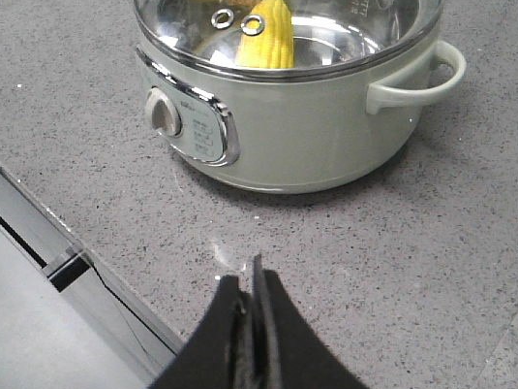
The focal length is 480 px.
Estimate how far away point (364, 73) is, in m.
0.307
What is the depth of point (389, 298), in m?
0.347
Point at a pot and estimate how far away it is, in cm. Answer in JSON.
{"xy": [350, 37], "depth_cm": 45.8}
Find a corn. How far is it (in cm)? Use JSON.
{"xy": [268, 48], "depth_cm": 39.9}
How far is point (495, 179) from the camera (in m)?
0.410
